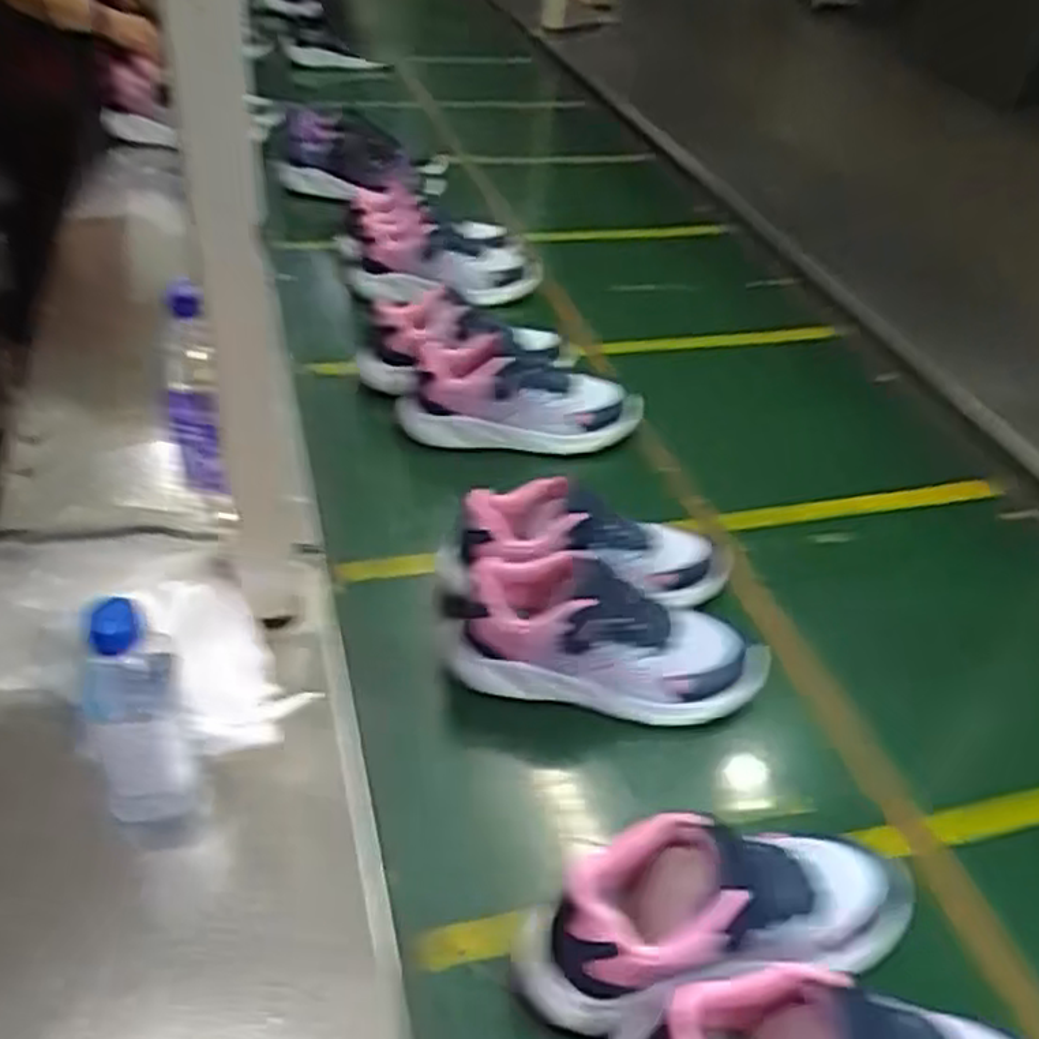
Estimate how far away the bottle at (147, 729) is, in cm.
57.2
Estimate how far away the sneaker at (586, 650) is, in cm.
75.1
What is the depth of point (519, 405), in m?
0.956
